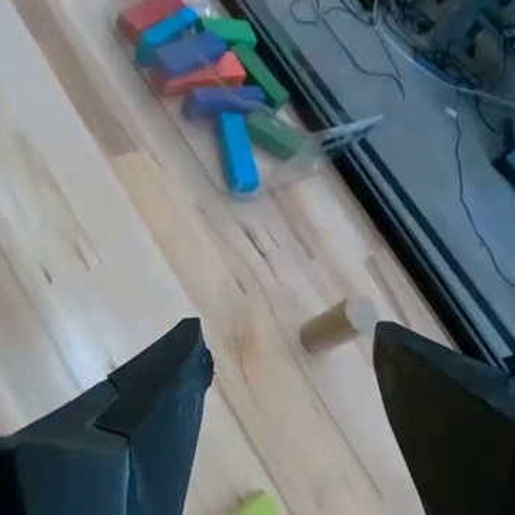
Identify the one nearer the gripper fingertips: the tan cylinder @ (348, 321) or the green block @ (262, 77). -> The tan cylinder
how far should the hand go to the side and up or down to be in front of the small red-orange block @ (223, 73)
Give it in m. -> 0.040 m to the left and 0.065 m up
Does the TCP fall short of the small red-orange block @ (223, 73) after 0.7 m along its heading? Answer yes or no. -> No
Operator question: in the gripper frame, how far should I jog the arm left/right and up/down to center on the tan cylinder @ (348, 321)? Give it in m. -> 0.057 m to the right and 0.104 m down
